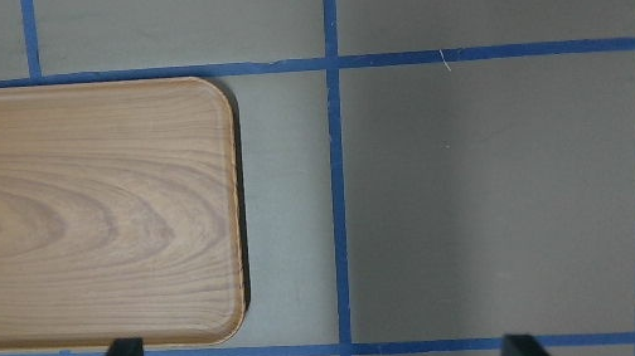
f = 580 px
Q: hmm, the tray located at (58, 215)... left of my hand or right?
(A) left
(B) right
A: A
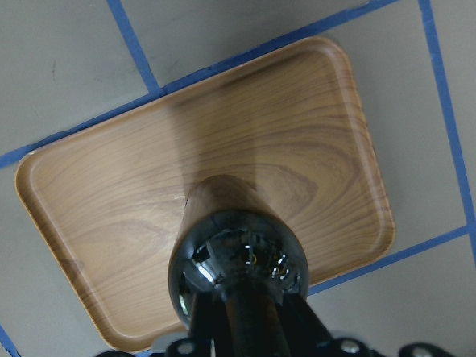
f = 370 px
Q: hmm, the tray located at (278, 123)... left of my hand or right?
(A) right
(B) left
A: A
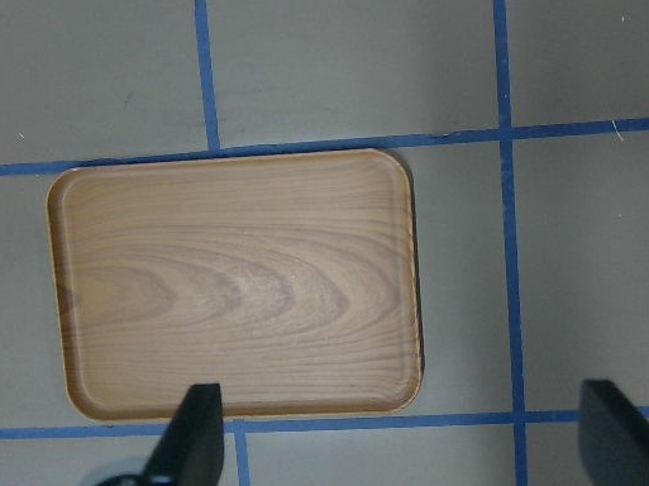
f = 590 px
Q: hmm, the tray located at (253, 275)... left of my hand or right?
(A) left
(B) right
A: A
